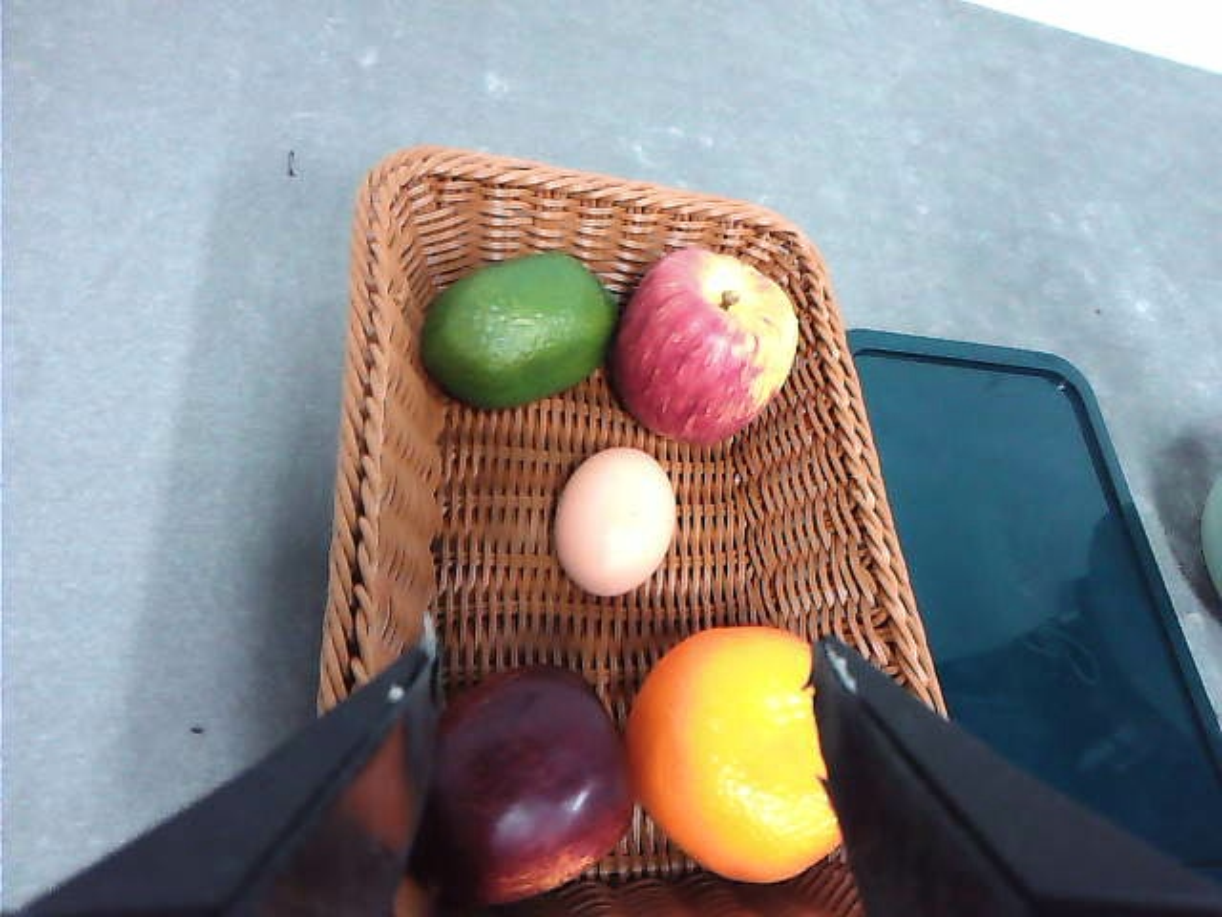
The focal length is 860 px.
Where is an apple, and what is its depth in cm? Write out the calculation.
Location: (707, 342)
Endpoints: (661, 432), (745, 265)
Size in pixels = √((745 - 661)² + (432 - 265)²) = 187 px
Actual size ≈ 7.5 cm
Distance from the camera = focal length × actual size / size in pixels = 860 × 7.5 / 187 = 34.5 cm
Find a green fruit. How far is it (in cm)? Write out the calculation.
Location: (524, 325)
Endpoints: (424, 362), (612, 299)
Size in pixels = √((612 - 424)² + (362 - 299)²) = 198 px
Actual size ≈ 7.7 cm
Distance from the camera = focal length × actual size / size in pixels = 860 × 7.7 / 198 = 33.4 cm
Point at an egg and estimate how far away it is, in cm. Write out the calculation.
Location: (617, 501)
Endpoints: (614, 447), (614, 595)
Size in pixels = 595 - 447 = 148 px
Actual size ≈ 5.5 cm
Distance from the camera = focal length × actual size / size in pixels = 860 × 5.5 / 148 = 32.0 cm
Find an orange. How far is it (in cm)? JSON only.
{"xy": [722, 736], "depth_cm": 26.0}
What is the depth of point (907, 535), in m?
0.41
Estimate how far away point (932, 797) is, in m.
0.09
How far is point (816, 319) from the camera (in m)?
0.37
